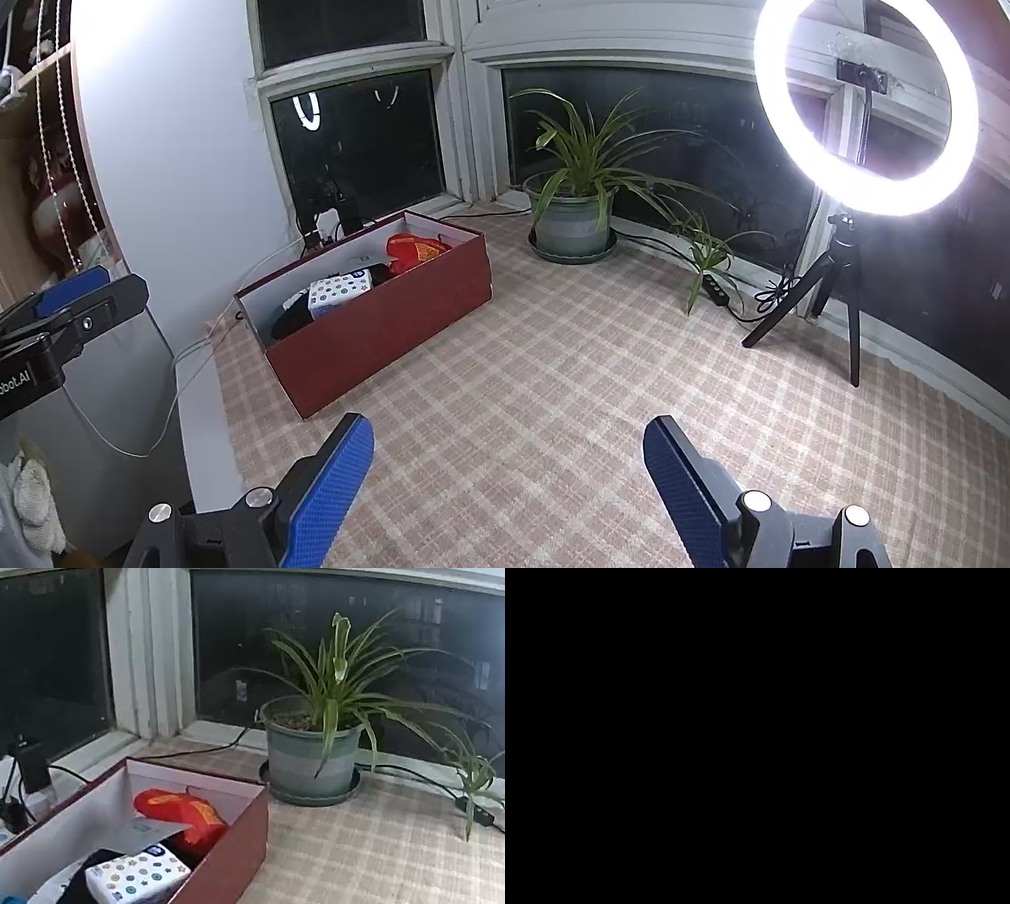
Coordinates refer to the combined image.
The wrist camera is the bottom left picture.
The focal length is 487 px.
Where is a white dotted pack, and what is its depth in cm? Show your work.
Position in the image: (138, 880)
Endpoints: (94, 899), (186, 865)
Size in pixels = sqrt((186 - 94)^2 + (899 - 865)^2) = 98 px
Real size: about 7.9 cm
Depth = focal length * real size / size in pixels = 487 * 7.9 / 98 = 39.3 cm
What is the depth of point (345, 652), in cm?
58.3
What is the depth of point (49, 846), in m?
0.489
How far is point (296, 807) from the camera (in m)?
0.673
